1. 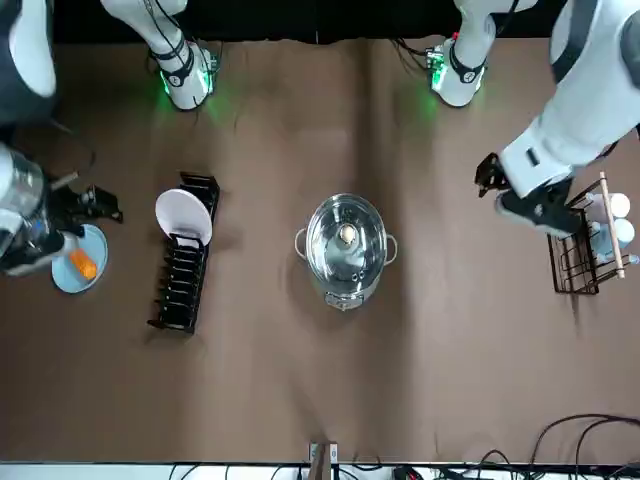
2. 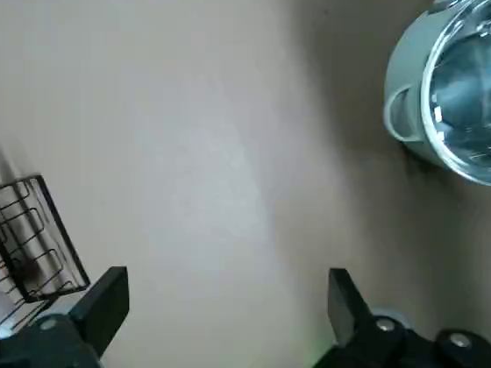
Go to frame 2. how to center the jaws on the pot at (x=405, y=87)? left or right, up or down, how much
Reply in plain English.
The sideways and vertical offset from the gripper's axis to the pot at (x=405, y=87) is 19.4 centimeters right and 10.9 centimeters up.

